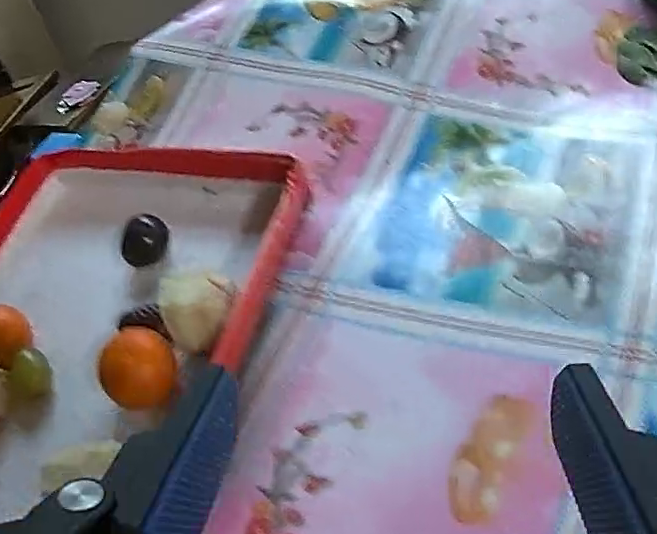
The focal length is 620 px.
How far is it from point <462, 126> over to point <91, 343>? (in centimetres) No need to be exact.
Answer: 22 centimetres
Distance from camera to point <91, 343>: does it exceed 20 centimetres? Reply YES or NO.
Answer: YES
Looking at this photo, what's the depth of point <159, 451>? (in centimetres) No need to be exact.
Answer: 9 centimetres
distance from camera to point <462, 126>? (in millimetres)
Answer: 324 millimetres
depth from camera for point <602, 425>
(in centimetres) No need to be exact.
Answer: 9 centimetres
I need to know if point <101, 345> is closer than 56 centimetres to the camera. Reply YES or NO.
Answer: YES
